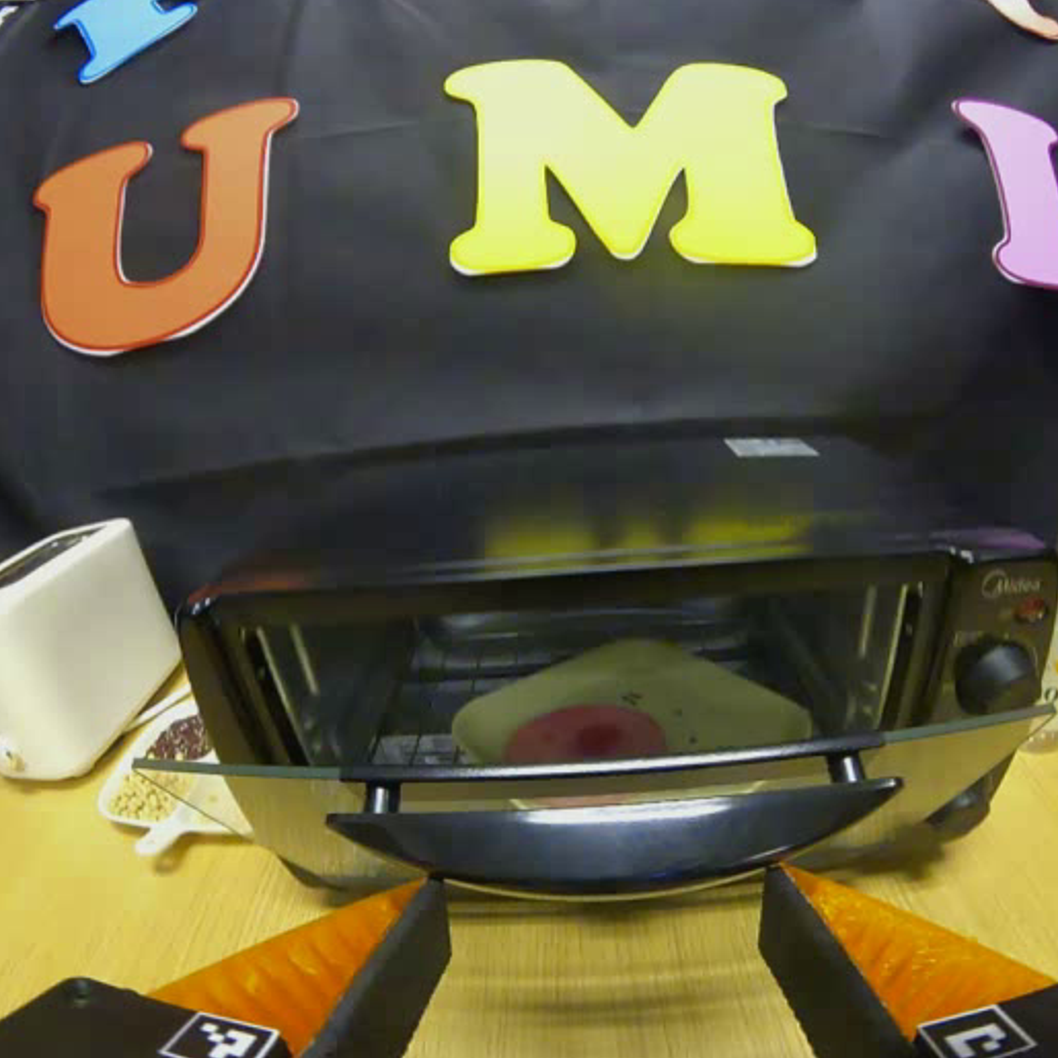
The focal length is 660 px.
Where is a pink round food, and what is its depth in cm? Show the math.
Location: (584, 734)
Edge pixels: (511, 737), (661, 729)
Span in pixels = √((661 - 511)² + (737 - 729)²) = 150 px
Real span ≈ 7.1 cm
Depth = focal length · real span / span in pixels = 660 · 7.1 / 150 = 31.2 cm
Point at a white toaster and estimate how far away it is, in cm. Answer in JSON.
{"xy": [54, 635], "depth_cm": 31.8}
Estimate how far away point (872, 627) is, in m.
0.246
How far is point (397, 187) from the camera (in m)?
0.435
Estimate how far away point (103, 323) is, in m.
0.417
